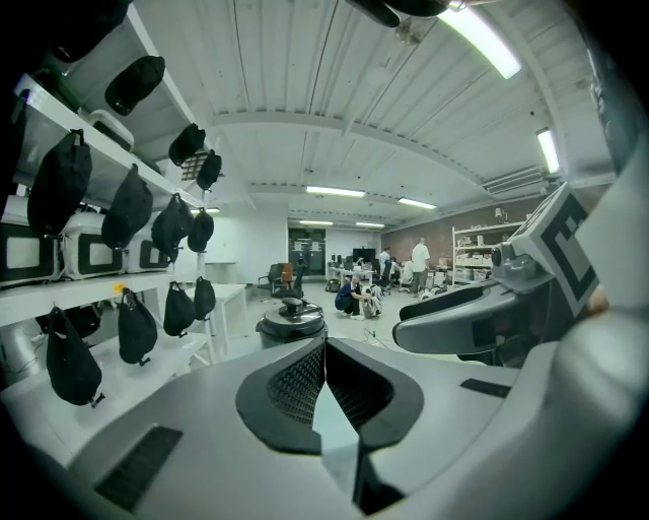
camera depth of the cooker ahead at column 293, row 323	0.49 m.
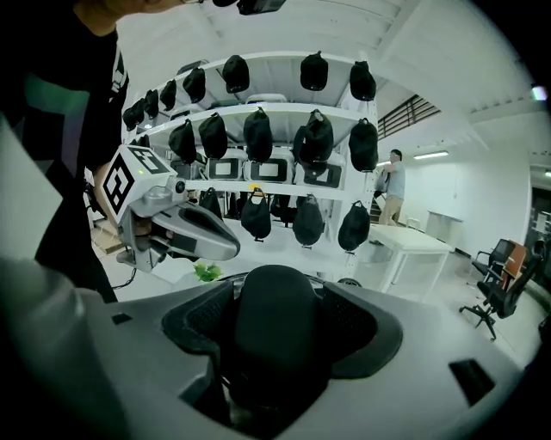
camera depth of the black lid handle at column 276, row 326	0.07 m.
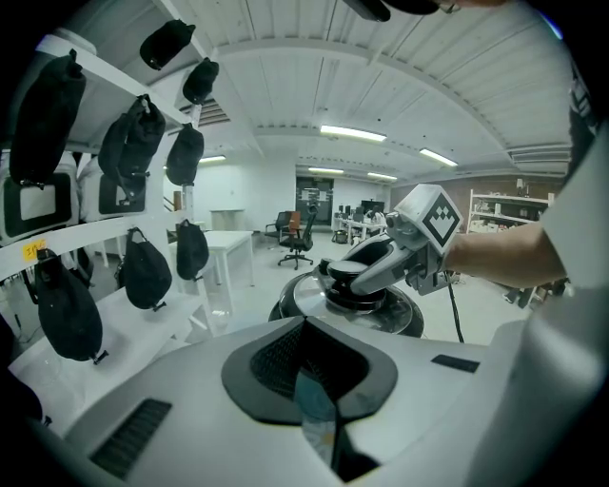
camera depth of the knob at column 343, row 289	0.21 m.
